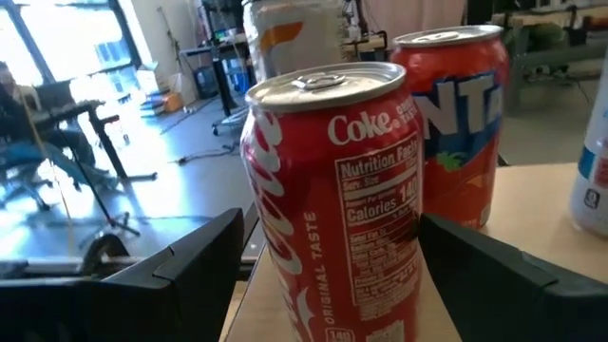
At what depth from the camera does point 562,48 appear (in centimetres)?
258.0

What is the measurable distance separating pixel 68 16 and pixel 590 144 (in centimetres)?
520.2

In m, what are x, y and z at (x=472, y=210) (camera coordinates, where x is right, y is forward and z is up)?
(0.099, 0.186, -0.023)

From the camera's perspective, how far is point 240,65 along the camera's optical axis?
3528mm

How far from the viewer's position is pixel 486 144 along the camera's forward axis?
16.8 centimetres

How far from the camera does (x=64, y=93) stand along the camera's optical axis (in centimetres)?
237.4

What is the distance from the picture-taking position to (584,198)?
0.184 metres

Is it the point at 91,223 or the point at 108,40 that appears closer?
the point at 91,223

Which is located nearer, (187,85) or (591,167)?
(591,167)

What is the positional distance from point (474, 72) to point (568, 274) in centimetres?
11.1

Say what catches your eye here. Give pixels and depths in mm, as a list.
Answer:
- Fanta can (456, 113): 156 mm
- white can (289, 38): 162 mm
- red Coke can (332, 190): 86 mm

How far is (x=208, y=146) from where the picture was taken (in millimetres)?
3477

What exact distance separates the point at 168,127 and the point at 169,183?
1.896 metres

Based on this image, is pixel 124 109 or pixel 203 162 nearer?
pixel 203 162

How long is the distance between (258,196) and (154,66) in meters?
5.405

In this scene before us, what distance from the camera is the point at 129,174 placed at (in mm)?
3123

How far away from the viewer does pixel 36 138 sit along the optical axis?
74.33 inches

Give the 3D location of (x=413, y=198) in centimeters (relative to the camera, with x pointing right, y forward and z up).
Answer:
(3.3, 9.8, -0.8)
